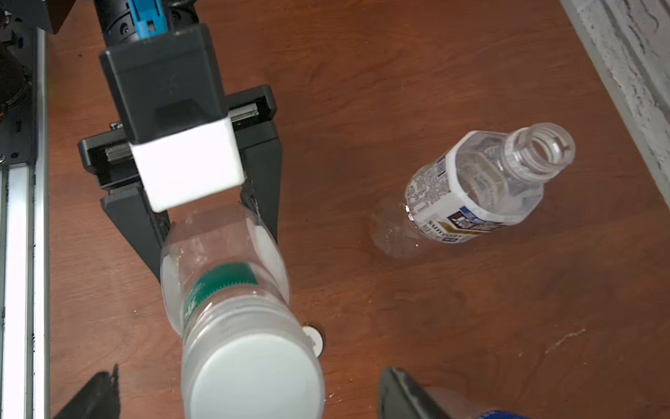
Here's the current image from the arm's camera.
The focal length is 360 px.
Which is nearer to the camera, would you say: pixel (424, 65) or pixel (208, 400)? pixel (208, 400)
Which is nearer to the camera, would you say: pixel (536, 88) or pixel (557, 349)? pixel (557, 349)
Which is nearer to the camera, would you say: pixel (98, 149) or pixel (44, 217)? pixel (98, 149)
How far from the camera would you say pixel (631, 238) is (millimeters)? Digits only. 504
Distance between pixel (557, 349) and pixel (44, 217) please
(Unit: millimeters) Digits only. 561
